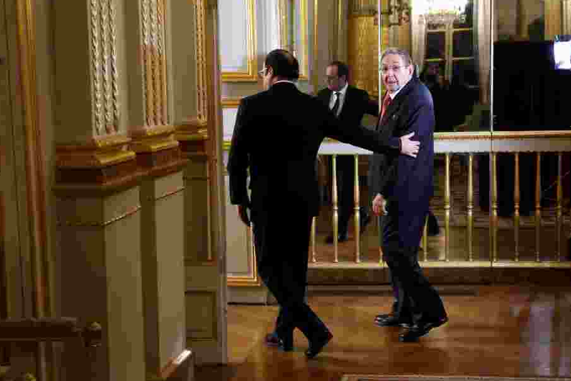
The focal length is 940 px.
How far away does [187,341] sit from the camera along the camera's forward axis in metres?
4.59

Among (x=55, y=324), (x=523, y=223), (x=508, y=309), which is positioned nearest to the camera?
(x=55, y=324)

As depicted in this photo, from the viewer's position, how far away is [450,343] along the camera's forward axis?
4.82 metres

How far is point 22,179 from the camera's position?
2.86 metres

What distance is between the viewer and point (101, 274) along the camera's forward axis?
301 centimetres

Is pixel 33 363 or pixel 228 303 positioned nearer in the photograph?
pixel 33 363

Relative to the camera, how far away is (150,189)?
363cm

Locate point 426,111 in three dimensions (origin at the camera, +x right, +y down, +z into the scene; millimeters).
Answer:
(703, -392, 4678)

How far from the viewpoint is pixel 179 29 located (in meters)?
4.30

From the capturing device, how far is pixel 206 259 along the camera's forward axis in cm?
453

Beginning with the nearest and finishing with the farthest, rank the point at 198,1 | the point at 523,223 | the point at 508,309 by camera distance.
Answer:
the point at 198,1, the point at 508,309, the point at 523,223

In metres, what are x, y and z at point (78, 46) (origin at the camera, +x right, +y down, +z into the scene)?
(-0.64, -0.44, 2.91)

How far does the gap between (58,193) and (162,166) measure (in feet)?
2.51

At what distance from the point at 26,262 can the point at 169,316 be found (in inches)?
41.4

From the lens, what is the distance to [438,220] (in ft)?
23.2

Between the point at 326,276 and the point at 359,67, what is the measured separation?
1520 millimetres

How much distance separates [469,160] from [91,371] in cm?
404

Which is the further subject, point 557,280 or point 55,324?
point 557,280

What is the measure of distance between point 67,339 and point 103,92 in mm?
838

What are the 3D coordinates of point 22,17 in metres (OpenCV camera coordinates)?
(-0.78, -0.51, 2.78)

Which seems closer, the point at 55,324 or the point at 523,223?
the point at 55,324

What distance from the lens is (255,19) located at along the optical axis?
18.6ft

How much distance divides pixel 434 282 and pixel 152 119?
316 centimetres
